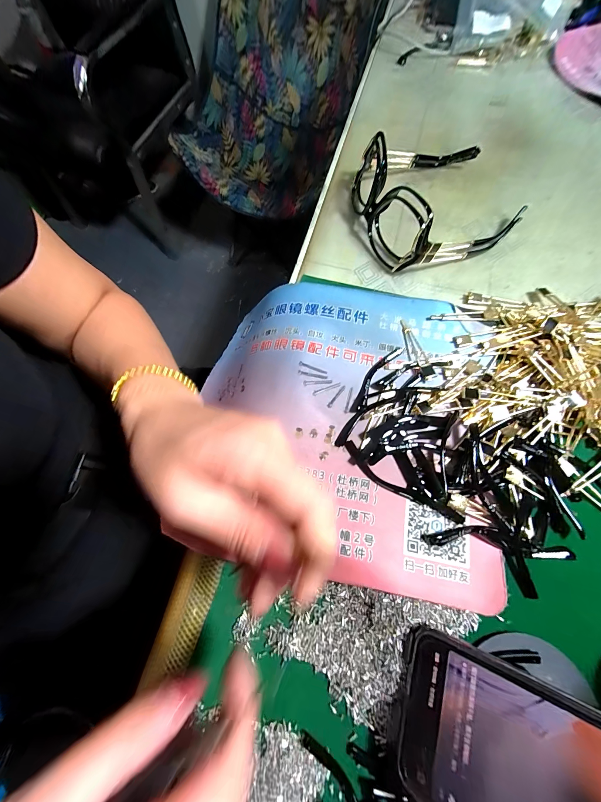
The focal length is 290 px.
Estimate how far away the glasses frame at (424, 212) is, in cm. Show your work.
Edge pixels: (351, 206), (527, 207)
Physical size ≈ 18.7 cm
Size in pixels = √((527 - 351)² + (207 - 206)²) = 176 px
Depth = focal length × physical size / size in pixels = 290 × 18.7 / 176 = 30.8 cm
